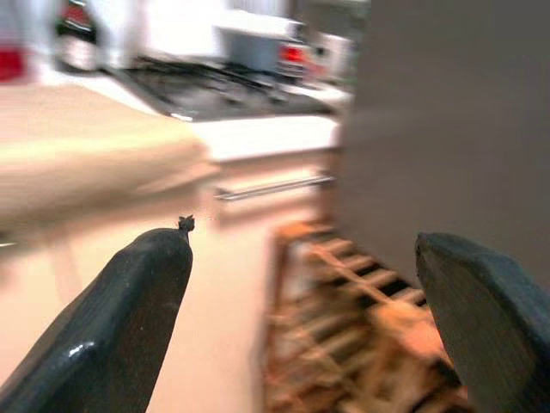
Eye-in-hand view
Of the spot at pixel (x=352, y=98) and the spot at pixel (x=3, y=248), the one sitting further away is the spot at pixel (x=352, y=98).
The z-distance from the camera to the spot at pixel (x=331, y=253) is 21.6 inches.
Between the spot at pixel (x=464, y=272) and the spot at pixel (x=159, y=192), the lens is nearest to the spot at pixel (x=464, y=272).
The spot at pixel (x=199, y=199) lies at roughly 18.1 inches from the camera.
